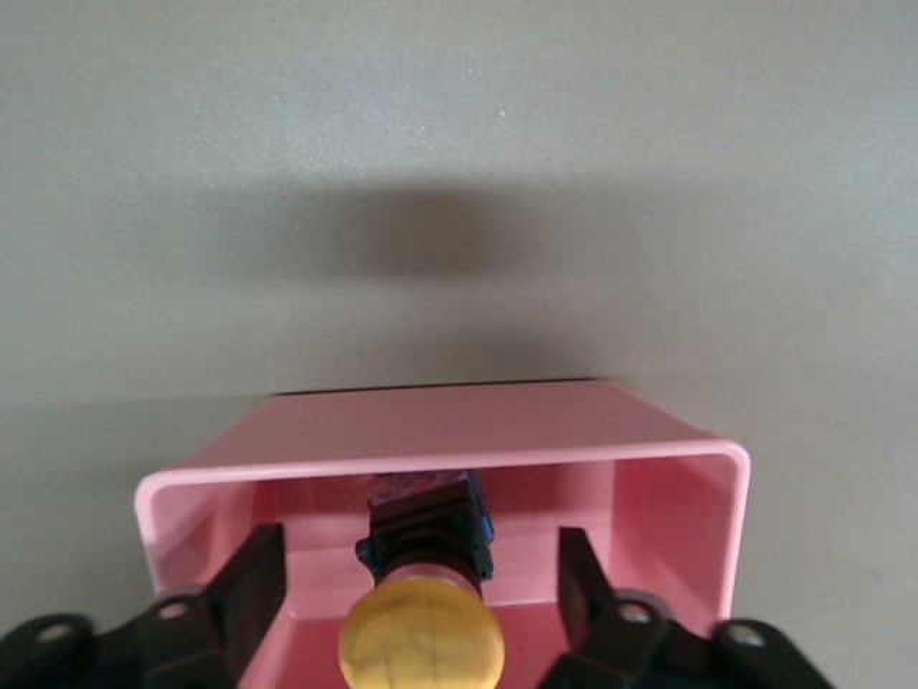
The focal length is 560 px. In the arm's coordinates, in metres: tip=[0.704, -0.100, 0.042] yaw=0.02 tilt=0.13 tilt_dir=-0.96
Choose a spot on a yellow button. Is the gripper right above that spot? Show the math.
Yellow button: pixel (422, 632)
Where the gripper would land: (426, 548)
Offset right in the image ~ -0.002 m
Offset up in the image ~ 0.006 m (measured parallel to the ground, though from here the point appears below the landing spot)
Image right, in the arm's axes = (cos(yaw), sin(yaw)) = (cos(0.02), sin(0.02)) = (1.000, 0.020)
Image up, in the arm's axes = (-sin(yaw), cos(yaw)) = (-0.020, 1.000)
Move = offset right * image right + offset up * image up = -0.002 * (1.000, 0.020) + 0.006 * (-0.020, 1.000) = (-0.002, 0.006) m
Goal = tip + move = (0.704, -0.100) + (-0.002, 0.006) = (0.702, -0.094) m
Length of the move = sqrt((-0.002)**2 + 0.006**2) = 0.006 m
Lined up (within 0.02 m)? 0.006 < 0.02, so yes
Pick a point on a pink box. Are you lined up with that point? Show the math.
Pink box: pixel (565, 452)
Where the gripper would land: (426, 548)
Offset right in the image ~ 0.034 m
Offset up in the image ~ 0.041 m
Image right, in the arm's axes = (cos(yaw), sin(yaw)) = (cos(0.02), sin(0.02)) = (1.000, 0.020)
Image up, in the arm's axes = (-sin(yaw), cos(yaw)) = (-0.020, 1.000)
Move = offset right * image right + offset up * image up = 0.034 * (1.000, 0.020) + 0.041 * (-0.020, 1.000) = (0.033, 0.042) m
Goal = tip + move = (0.704, -0.100) + (0.033, 0.042) = (0.737, -0.058) m
Length of the move = sqrt(0.033**2 + 0.042**2) = 0.053 m
Lined up (within 0.02 m)? 0.053 >= 0.02, so no
